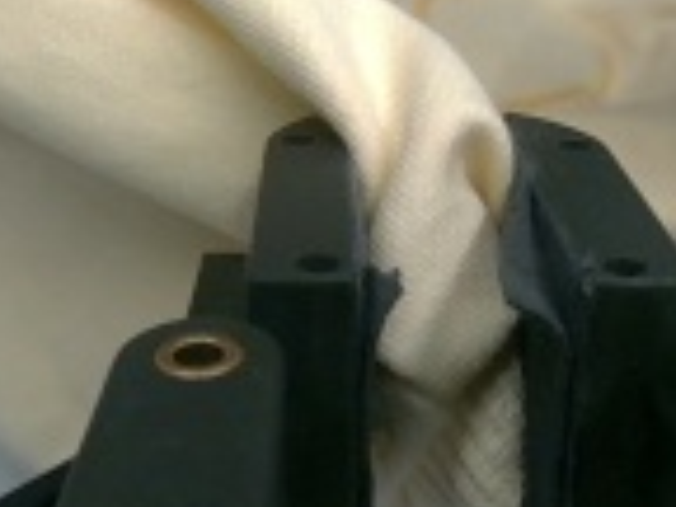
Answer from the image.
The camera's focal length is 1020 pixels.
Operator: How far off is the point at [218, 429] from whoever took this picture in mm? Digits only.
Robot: 67
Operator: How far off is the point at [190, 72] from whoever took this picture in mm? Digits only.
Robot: 109
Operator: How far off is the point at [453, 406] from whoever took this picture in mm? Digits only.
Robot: 97
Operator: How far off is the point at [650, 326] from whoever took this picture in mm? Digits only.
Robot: 79
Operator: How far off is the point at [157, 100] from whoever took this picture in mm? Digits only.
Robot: 109
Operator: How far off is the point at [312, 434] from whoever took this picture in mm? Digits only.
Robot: 83
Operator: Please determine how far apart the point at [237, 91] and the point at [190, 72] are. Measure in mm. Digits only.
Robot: 5
